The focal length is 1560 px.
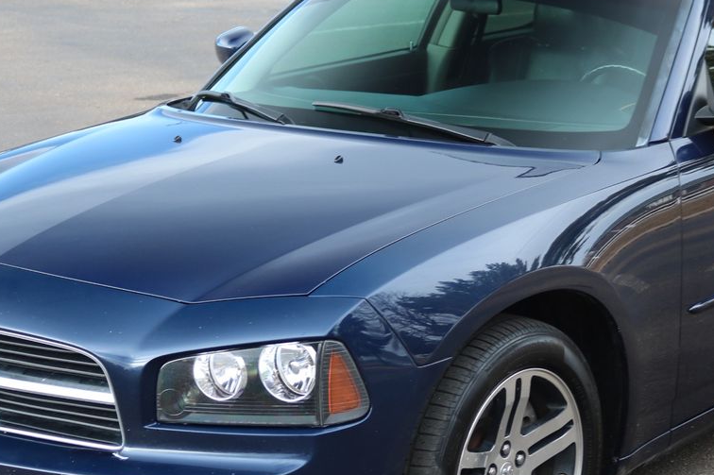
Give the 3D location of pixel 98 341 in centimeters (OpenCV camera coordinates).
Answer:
(-55, 22, 334)

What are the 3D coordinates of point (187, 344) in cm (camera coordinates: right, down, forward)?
(-35, 22, 329)

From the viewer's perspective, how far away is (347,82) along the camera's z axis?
4766mm

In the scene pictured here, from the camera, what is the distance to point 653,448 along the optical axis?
415cm

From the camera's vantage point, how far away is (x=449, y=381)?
11.3ft

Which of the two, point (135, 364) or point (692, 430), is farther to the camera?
point (692, 430)

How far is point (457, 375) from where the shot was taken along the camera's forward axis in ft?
11.3

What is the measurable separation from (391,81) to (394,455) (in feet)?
5.38

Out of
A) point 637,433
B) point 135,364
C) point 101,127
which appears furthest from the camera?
point 101,127

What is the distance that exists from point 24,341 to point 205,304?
43cm

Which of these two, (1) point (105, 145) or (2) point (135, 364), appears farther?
(1) point (105, 145)

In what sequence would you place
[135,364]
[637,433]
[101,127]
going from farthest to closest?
1. [101,127]
2. [637,433]
3. [135,364]

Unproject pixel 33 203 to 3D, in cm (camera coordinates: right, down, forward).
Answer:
(-82, -9, 402)

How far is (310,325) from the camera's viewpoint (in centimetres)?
328

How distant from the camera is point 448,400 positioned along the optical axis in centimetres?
342

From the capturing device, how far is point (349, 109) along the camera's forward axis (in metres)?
4.53

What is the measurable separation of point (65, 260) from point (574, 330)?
1283 millimetres

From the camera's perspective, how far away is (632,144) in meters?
4.11

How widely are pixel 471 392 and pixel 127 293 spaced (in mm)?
784

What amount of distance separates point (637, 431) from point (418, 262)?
95 centimetres

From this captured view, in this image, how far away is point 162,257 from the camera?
3.56 metres

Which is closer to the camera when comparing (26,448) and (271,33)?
(26,448)

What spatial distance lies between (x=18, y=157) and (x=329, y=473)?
175cm
